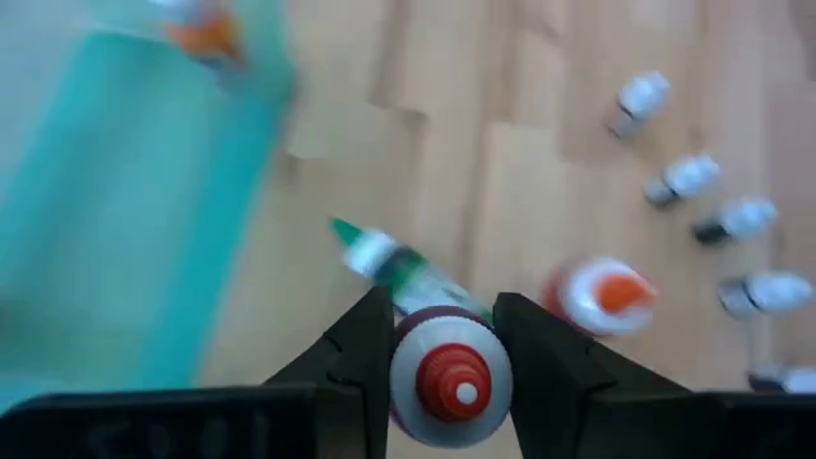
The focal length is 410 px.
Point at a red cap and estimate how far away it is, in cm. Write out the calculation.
Location: (454, 371)
Endpoints: (453, 343), (453, 421)
Span in the image = 421 - 343 = 78 px
Real span ≈ 1.5 cm
Distance from the camera = focal length * real span / span in the image = 410 * 1.5 / 78 = 7.9 cm
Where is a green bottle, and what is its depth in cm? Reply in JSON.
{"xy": [384, 260], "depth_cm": 22.4}
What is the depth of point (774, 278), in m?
0.212
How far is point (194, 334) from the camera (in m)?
0.246
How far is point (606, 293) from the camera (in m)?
0.148
